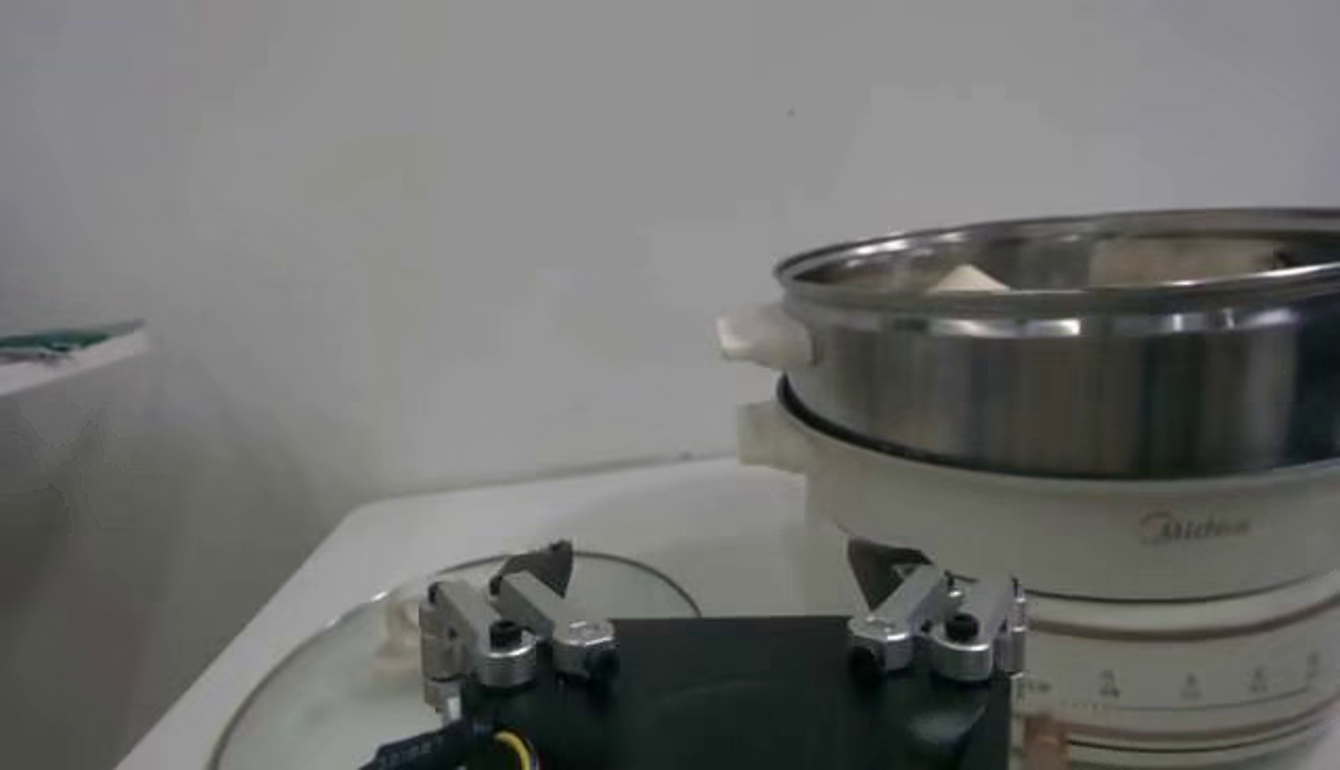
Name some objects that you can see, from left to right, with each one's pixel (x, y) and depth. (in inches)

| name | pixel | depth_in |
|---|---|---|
| green object | [59, 342] | 19.6 |
| white food piece | [964, 277] | 17.4 |
| white electric cooker | [1131, 419] | 9.9 |
| stainless steel steamer pot | [1146, 344] | 9.6 |

